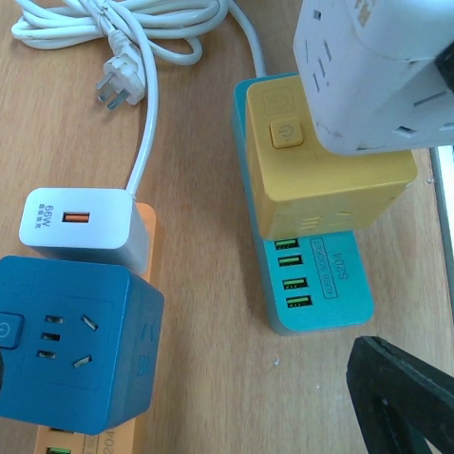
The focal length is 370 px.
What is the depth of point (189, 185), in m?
0.253
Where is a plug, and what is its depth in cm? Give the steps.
Position in the image: (123, 80)
Endpoints: (121, 31), (121, 104)
Size in pixels = 104 - 31 = 73 px
Real size ~ 5.5 cm
Distance = focal length * real size / size in pixels = 370 * 5.5 / 73 = 27.9 cm
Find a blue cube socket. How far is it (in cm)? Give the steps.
Position in the image: (75, 327)
Endpoints: (57, 428), (78, 262)
Size in pixels = sqrt((78 - 57)**2 + (428 - 262)**2) = 167 px
Real size ~ 5.8 cm
Distance = focal length * real size / size in pixels = 370 * 5.8 / 167 = 12.9 cm
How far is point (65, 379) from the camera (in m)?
0.131
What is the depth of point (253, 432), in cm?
20.0
